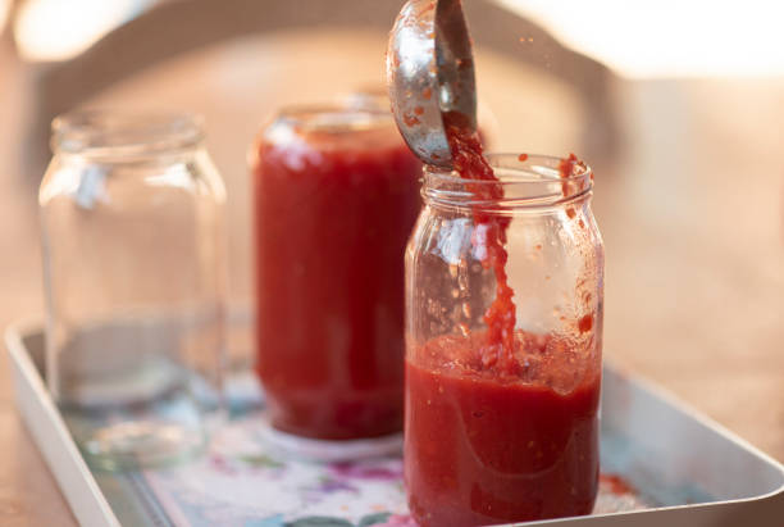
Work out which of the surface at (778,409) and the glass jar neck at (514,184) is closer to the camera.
glass jar neck at (514,184)
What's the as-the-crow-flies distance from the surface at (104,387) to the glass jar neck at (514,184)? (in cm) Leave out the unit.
32.3
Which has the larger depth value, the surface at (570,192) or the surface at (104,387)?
surface at (104,387)
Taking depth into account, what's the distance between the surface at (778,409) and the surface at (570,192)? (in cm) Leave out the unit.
23.6
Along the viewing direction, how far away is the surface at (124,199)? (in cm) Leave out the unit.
89.8
